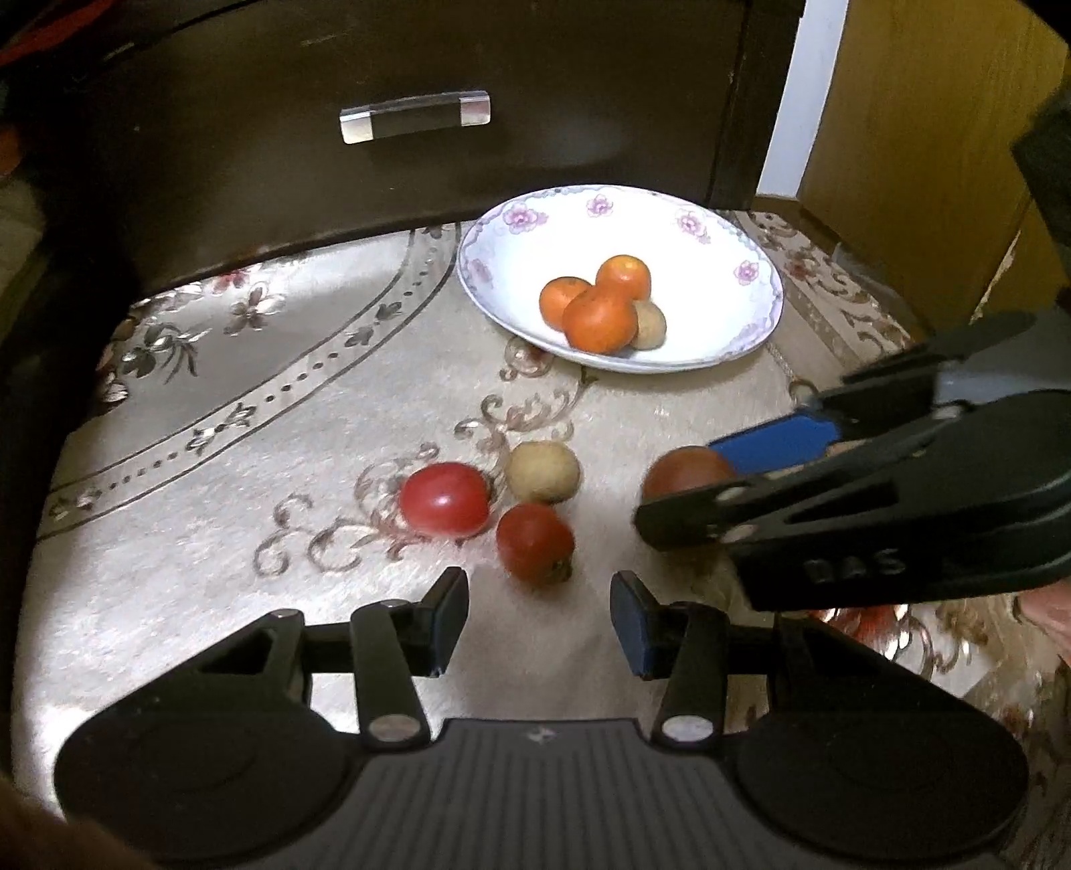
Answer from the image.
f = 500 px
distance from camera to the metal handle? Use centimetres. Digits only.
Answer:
22.9
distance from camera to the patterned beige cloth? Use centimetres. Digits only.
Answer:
22.6
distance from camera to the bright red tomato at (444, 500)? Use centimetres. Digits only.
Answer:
17.6
